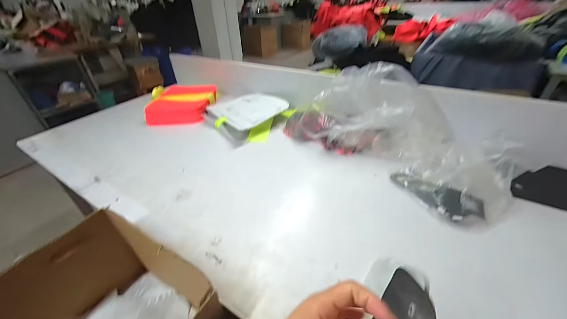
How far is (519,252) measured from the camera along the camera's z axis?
0.548 m

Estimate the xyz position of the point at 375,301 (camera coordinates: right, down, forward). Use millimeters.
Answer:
(86, 132, 222)

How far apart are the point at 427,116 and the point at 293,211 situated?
615mm

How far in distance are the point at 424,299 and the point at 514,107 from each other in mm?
730

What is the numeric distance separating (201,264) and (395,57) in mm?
2397

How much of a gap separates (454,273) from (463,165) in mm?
325

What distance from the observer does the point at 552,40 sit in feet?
5.964

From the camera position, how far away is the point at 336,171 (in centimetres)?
83.4

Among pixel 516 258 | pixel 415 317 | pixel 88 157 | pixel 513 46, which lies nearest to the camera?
pixel 415 317

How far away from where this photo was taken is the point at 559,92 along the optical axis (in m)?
1.782

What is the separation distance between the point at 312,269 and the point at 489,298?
0.353 m

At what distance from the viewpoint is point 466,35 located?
5.889 ft

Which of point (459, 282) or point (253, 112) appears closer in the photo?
point (459, 282)

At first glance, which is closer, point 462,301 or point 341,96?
point 462,301

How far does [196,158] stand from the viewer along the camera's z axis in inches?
35.80

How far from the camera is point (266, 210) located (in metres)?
0.699

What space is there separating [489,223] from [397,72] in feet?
1.623

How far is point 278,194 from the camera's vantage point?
0.753 metres

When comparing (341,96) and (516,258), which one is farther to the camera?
(341,96)

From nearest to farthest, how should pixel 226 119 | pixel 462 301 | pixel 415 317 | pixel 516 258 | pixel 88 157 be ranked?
pixel 415 317 < pixel 462 301 < pixel 516 258 < pixel 88 157 < pixel 226 119

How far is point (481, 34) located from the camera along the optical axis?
1.762 metres

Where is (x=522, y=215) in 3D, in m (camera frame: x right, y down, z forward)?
(0.638, 0.149, 0.635)

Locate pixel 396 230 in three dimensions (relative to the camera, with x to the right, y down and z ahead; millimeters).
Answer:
(294, 184, 621)
